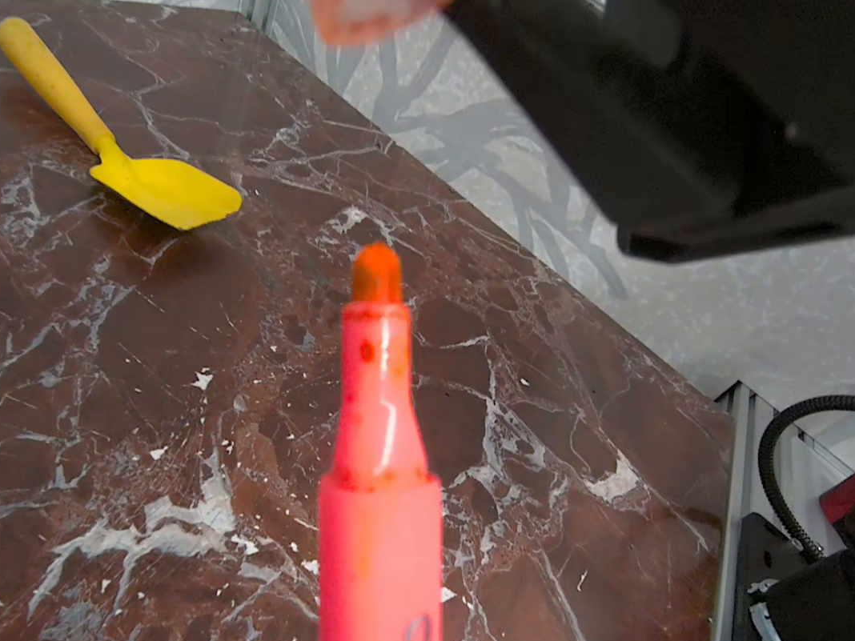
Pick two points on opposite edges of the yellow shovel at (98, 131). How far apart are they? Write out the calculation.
Real size ≈ 18.0 cm
Edge pixels: (9, 60), (212, 222)
Size in pixels = √((212 - 9)² + (222 - 60)²) = 260 px
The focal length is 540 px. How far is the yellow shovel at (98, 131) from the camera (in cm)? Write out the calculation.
Depth = focal length · real size / size in pixels = 540 · 18.0 / 260 = 37.4 cm
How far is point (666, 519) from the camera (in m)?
0.383
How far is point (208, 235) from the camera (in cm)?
36.6
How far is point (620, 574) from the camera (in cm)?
33.1
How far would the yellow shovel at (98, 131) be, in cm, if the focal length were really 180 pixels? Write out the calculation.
Depth = focal length · real size / size in pixels = 180 · 18.0 / 260 = 12.5 cm
